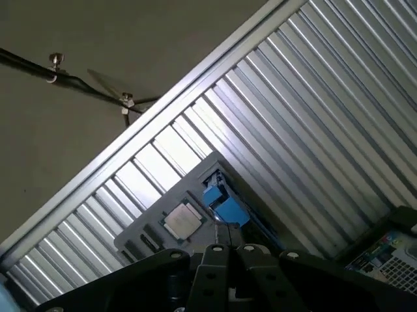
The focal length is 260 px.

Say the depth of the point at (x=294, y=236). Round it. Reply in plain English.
I'd say 38 centimeters.
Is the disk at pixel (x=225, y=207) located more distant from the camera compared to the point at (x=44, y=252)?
no
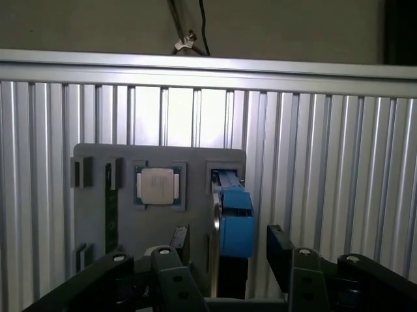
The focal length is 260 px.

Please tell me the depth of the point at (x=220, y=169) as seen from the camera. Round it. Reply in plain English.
Its depth is about 30 centimeters.
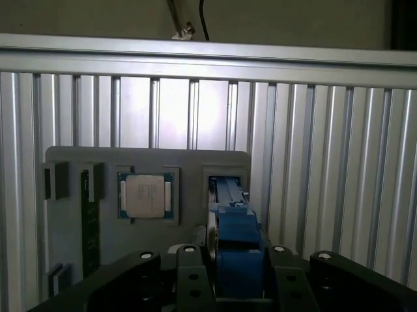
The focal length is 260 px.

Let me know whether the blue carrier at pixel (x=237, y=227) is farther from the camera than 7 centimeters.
yes
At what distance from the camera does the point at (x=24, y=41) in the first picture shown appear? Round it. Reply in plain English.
Maybe 112 centimeters.
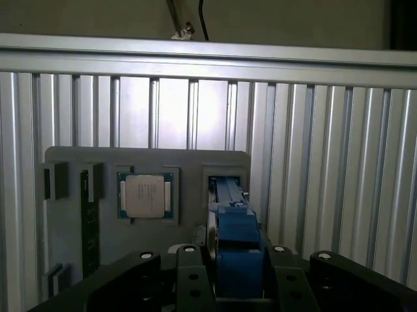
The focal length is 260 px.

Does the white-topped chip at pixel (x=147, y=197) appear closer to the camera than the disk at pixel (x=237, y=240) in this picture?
no
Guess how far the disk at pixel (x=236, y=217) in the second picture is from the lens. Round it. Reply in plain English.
Its depth is about 16 centimeters.
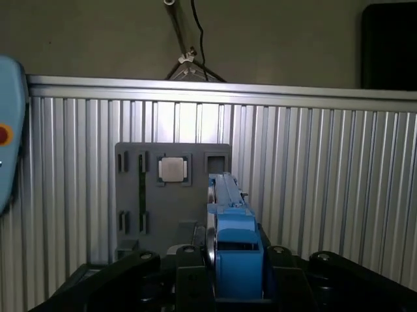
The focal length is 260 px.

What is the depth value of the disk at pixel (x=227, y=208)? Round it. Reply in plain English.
Estimated at 14 centimeters.
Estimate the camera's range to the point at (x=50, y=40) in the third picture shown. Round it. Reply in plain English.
Depth: 25 centimeters.
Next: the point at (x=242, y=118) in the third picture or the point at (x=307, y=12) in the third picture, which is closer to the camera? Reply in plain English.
The point at (x=242, y=118) in the third picture, I think.
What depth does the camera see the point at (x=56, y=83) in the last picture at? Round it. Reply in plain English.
45 centimeters, roughly.
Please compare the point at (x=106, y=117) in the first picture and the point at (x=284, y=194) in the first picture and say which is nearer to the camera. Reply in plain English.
The point at (x=284, y=194) in the first picture is nearer.
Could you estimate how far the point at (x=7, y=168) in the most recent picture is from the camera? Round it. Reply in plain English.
Estimated at 43 centimeters.
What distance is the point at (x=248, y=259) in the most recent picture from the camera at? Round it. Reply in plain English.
Approximately 12 centimeters.
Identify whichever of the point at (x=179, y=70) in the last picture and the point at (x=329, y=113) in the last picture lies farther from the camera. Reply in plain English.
The point at (x=179, y=70) in the last picture is further away.
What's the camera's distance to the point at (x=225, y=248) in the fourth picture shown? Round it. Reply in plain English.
I'd say 12 centimeters.
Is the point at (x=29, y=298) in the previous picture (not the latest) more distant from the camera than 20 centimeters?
yes
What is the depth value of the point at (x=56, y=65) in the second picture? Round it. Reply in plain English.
About 30 centimeters.
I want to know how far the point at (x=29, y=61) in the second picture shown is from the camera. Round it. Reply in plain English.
Depth: 30 centimeters.
